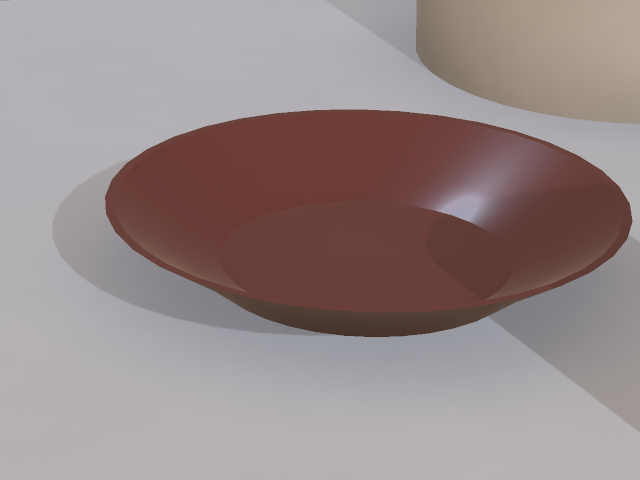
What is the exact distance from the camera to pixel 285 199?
755mm

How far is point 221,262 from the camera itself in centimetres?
71.1

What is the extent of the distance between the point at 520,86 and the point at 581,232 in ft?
0.513

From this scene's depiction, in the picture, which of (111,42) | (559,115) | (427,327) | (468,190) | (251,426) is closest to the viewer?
(251,426)

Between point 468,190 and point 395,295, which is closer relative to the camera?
point 395,295

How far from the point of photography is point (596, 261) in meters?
0.669

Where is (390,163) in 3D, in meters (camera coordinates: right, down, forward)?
(0.024, -0.026, 0.770)

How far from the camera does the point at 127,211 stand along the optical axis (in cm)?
70.2

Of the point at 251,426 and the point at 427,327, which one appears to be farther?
the point at 427,327

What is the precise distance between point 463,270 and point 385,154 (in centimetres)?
7.7

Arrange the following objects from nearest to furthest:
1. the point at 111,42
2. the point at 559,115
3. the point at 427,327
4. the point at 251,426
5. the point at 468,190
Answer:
the point at 251,426
the point at 427,327
the point at 468,190
the point at 559,115
the point at 111,42

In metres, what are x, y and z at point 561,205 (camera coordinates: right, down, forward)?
(0.079, -0.011, 0.731)

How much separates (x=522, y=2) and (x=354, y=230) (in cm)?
15.0

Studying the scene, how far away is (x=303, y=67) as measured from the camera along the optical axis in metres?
0.897

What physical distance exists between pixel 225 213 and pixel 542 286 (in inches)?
5.18

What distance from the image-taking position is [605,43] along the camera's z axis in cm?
83.5

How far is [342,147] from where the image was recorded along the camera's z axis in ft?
2.538

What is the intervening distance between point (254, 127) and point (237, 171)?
2.2 centimetres

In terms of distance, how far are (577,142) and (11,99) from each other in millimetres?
215

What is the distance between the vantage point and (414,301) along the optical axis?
2.255 feet

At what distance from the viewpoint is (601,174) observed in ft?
2.407

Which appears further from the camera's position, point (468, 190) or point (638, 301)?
point (468, 190)

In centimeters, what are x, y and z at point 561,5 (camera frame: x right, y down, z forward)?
(9.0, -8.7, 83.4)
